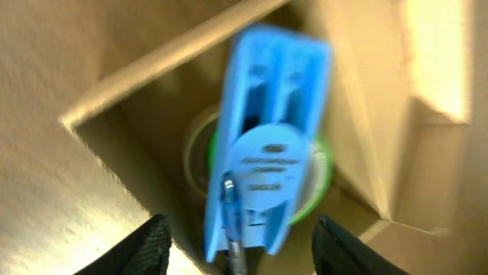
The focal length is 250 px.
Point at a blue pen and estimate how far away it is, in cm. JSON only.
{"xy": [231, 201], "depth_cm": 14.5}
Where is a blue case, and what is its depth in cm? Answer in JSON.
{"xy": [278, 67], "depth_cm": 13.2}
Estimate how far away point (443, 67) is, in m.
0.229
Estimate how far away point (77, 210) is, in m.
0.214
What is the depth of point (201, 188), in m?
0.231
